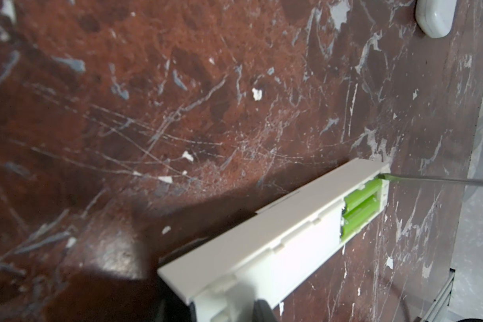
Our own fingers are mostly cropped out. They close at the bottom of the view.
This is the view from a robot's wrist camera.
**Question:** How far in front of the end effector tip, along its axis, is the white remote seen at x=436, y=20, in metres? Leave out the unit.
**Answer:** 0.174

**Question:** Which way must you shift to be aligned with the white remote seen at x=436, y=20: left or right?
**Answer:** right

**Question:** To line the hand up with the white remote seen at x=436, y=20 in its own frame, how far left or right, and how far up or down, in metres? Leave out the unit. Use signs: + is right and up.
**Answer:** [0.184, 0.089]

